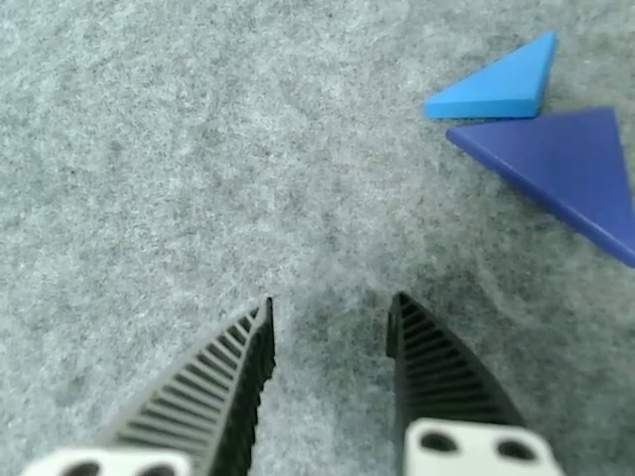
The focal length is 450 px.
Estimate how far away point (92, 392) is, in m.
0.162
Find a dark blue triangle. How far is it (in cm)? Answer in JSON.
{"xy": [563, 159], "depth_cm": 13.5}
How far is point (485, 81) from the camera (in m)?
0.140
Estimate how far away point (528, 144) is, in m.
0.137
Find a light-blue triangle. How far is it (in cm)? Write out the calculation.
Location: (508, 88)
Opposite edges: (486, 67), (514, 117)
Size in pixels = √((514 - 486)² + (117 - 67)²) = 57 px
Real size ≈ 1.8 cm
Distance = focal length · real size / size in pixels = 450 · 1.8 / 57 = 14.2 cm
